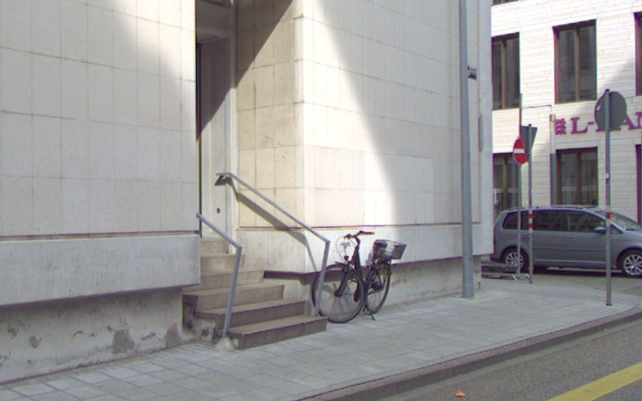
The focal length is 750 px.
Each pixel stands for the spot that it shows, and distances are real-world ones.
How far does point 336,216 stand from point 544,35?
20.2m

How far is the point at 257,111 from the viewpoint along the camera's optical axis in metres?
9.66

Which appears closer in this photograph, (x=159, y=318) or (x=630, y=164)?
(x=159, y=318)

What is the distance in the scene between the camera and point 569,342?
30.9ft

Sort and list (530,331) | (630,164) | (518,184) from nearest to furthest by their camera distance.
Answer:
(530,331)
(630,164)
(518,184)

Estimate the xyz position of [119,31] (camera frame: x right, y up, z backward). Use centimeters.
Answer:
(-185, 152, -672)

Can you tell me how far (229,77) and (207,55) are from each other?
1.63ft

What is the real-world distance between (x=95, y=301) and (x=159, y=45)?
8.12ft

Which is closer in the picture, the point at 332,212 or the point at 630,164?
the point at 332,212

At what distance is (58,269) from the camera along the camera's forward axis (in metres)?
6.06

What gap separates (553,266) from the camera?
20956mm

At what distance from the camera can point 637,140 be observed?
86.4 feet

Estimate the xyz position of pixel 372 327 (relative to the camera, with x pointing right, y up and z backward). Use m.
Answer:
(0.56, -1.43, -9.03)

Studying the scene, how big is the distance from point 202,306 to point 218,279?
2.40ft

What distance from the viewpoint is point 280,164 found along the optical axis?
949 cm

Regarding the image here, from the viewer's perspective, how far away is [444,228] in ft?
40.5

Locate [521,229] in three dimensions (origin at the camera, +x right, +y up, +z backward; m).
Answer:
(4.86, -0.71, -20.30)

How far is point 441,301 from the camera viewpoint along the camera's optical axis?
1163 cm

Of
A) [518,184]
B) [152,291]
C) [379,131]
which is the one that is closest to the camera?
[152,291]

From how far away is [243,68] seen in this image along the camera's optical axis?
9791 mm

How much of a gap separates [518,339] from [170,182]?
4402mm

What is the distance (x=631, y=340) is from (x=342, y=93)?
4.35 meters

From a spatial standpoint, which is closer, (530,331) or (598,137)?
(530,331)
